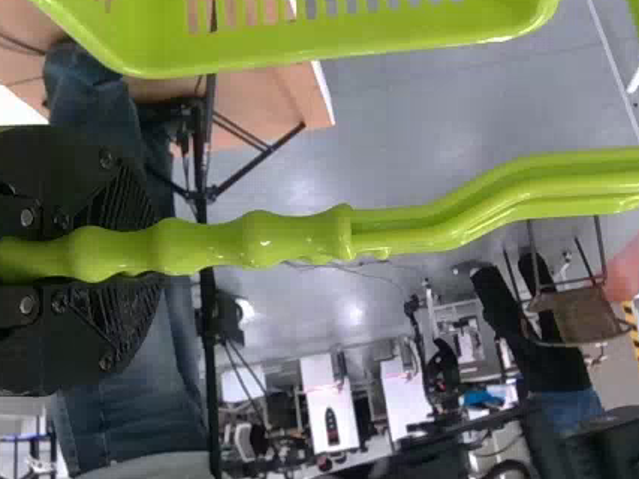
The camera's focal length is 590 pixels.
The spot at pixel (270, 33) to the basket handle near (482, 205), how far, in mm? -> The distance is about 248 mm.
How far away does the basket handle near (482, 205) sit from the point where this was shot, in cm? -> That's 14.5 cm.
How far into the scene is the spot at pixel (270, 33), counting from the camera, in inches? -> That's 14.0 in.
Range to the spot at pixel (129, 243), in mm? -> Maybe 150 mm.
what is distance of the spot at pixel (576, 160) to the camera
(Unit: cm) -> I'd say 14.4 cm.
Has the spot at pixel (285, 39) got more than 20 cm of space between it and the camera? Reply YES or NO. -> YES
